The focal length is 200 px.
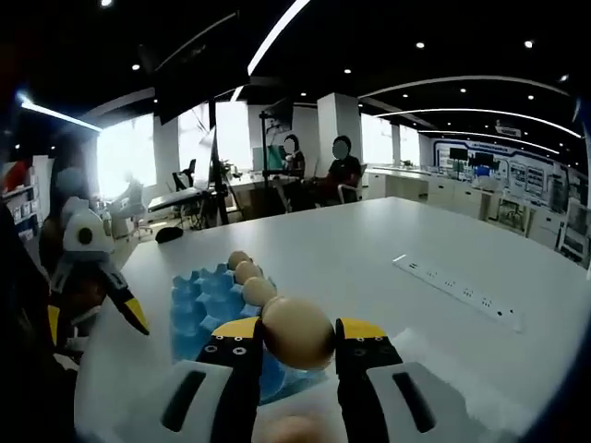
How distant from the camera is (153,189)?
3.602m

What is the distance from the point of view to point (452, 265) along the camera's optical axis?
306 millimetres

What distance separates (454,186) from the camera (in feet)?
5.966

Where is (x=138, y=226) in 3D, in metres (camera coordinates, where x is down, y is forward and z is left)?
(-0.057, 3.174, 3.458)

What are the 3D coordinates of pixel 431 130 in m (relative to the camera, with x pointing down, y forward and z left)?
(-3.592, 5.213, -4.823)

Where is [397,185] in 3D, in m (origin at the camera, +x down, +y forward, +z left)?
(-0.711, 2.868, -1.619)

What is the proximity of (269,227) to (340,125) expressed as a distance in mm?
4211

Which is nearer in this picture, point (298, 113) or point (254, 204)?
point (254, 204)

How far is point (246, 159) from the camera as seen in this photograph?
4328mm

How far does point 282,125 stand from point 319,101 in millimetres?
3425

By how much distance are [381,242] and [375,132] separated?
6082mm

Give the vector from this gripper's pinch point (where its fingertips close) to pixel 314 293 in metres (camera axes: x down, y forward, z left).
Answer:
(0.043, 0.157, -0.012)

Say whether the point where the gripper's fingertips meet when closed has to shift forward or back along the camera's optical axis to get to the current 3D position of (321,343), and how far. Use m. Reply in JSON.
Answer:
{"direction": "back", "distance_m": 0.038}

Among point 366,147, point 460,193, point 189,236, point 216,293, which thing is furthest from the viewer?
point 366,147

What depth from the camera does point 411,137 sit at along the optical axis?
5603mm

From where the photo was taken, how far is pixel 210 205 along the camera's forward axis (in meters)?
2.186

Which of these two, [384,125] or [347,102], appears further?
[384,125]

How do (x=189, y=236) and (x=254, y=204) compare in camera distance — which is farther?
(x=254, y=204)

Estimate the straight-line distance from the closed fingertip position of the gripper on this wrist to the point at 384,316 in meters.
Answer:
0.153

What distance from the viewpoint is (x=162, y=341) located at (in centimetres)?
17.9

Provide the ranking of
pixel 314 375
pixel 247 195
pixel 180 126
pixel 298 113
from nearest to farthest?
pixel 314 375 → pixel 247 195 → pixel 180 126 → pixel 298 113

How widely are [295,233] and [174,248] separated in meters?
0.346

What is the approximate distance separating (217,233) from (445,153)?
8.177 metres

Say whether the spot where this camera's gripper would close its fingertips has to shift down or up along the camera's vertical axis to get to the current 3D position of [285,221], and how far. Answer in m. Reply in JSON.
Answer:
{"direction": "up", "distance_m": 0.082}

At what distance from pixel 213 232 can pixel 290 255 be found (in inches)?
11.99

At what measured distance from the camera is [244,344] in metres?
0.073

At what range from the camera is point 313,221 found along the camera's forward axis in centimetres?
61.4
